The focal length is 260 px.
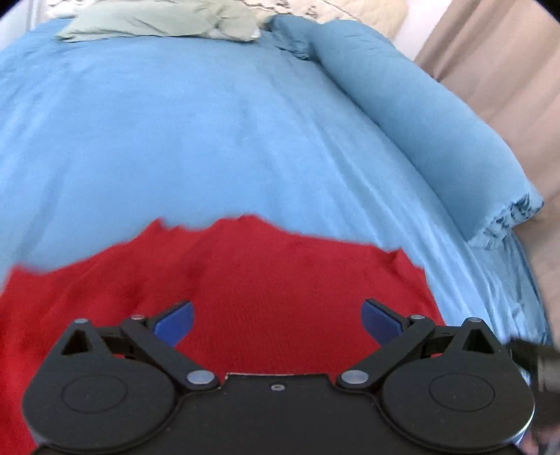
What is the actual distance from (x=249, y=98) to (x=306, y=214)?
0.909 ft

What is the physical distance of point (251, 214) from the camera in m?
0.261

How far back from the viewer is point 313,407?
0.163ft

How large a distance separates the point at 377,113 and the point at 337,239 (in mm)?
414

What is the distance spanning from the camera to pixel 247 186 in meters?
0.290

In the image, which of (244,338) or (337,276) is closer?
(244,338)

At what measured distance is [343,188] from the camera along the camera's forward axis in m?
0.352

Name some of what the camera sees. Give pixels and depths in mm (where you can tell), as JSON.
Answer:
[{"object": "blue bedsheet", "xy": [209, 139], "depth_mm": 318}, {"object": "pale green pillow", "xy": [157, 21]}, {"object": "red garment", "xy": [244, 280], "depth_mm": 213}, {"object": "rolled blue blanket", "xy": [420, 112], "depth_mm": 430}]

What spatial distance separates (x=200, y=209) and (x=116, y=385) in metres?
0.215

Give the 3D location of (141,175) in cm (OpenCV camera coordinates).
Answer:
(-14.6, -7.0, 24.7)

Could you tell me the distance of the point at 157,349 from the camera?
0.231 ft

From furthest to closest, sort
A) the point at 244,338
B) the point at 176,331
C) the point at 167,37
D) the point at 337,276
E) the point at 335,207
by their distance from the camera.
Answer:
the point at 167,37 > the point at 335,207 > the point at 337,276 > the point at 244,338 > the point at 176,331

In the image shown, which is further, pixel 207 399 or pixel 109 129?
pixel 109 129

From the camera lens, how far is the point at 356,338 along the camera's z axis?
0.709 feet

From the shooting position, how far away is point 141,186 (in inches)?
9.43

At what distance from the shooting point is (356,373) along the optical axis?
61mm

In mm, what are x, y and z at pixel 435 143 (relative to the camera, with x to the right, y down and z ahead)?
(305, -186, 406)

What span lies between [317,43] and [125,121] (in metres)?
0.746
